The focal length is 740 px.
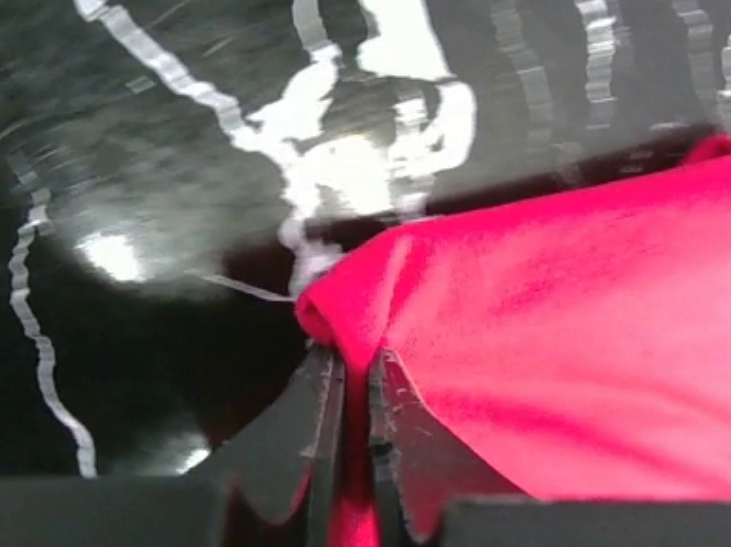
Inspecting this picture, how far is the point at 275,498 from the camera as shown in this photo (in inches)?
2.97

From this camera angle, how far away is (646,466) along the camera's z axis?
21.7 centimetres

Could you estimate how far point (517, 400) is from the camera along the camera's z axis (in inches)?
7.34

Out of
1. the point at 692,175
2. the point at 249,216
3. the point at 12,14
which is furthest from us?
the point at 692,175

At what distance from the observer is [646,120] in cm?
21.3

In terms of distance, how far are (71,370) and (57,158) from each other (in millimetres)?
39

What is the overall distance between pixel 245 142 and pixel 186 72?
0.018 metres

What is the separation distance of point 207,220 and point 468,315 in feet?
0.206

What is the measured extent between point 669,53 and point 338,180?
11.7 cm

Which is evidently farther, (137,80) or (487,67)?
(487,67)

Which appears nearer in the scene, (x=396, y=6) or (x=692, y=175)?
(x=396, y=6)

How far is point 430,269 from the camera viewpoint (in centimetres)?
16.1

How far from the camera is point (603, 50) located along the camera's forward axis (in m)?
0.200

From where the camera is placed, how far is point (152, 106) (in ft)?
0.457

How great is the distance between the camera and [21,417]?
0.134m

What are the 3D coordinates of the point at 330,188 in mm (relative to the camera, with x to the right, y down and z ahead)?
(-8, -19, 161)

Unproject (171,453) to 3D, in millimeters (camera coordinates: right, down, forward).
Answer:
(-39, 37, 150)

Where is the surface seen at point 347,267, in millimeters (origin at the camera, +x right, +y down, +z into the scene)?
(-4, -1, 151)

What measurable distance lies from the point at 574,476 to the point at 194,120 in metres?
0.140

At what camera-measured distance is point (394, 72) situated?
0.166 m

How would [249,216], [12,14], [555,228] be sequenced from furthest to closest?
[555,228] > [249,216] > [12,14]

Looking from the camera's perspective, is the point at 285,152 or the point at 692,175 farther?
the point at 692,175

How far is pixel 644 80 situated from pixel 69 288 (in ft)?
0.541
